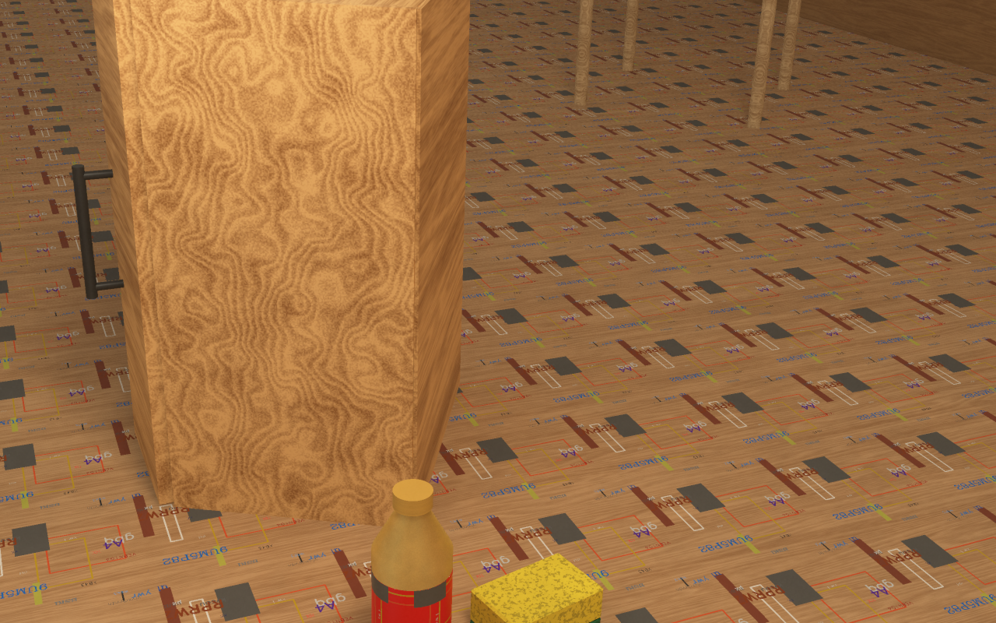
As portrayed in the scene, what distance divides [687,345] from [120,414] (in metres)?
0.69

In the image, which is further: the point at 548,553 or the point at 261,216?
the point at 548,553

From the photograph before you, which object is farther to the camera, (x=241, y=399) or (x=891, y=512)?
(x=891, y=512)

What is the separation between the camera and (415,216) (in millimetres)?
1001

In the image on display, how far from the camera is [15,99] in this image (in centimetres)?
248.1

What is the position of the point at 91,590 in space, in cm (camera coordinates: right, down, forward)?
(-34.7, 23.8, 102.4)

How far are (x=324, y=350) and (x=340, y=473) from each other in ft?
0.41

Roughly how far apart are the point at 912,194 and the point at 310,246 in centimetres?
142.2

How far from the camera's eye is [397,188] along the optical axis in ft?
3.25

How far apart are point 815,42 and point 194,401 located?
2.67 meters

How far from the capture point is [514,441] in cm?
127.9

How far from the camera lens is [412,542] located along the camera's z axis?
874 millimetres

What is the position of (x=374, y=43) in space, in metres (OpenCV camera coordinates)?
(-0.097, -0.210, 0.943)

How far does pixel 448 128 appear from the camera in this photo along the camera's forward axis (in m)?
1.14

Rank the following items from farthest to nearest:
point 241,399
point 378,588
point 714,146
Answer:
point 714,146
point 241,399
point 378,588

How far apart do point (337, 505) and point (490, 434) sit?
22.5 centimetres

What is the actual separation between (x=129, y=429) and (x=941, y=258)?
4.017ft

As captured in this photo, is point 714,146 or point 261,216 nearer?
point 261,216

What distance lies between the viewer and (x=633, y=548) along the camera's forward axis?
110.9 centimetres

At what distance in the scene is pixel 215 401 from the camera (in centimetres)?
109.2

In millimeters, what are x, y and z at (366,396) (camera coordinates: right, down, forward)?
(-118, 76, 1072)

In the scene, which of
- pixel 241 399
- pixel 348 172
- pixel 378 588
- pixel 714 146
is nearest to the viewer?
pixel 378 588

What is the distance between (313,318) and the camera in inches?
41.20
